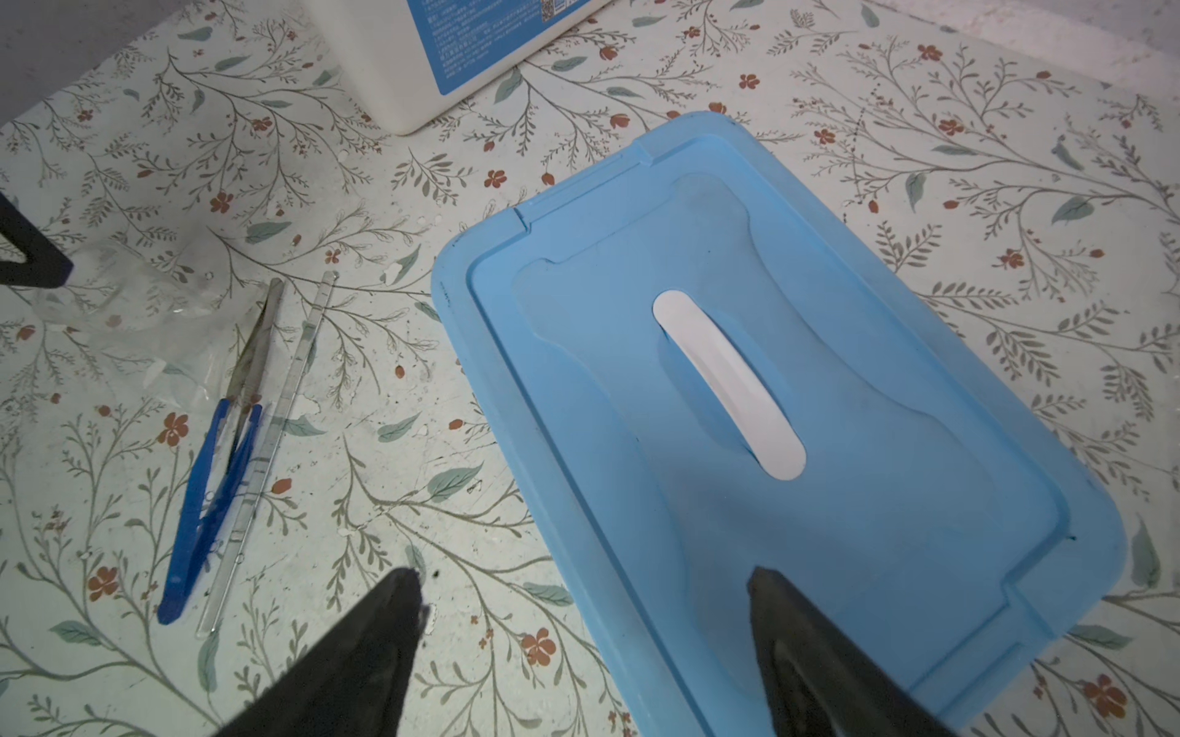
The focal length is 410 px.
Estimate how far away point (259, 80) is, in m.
0.358
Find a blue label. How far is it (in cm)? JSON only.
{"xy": [469, 32], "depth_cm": 29.3}
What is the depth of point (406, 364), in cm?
25.4
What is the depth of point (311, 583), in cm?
21.3
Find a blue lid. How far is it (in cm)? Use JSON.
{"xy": [944, 530], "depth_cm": 19.4}
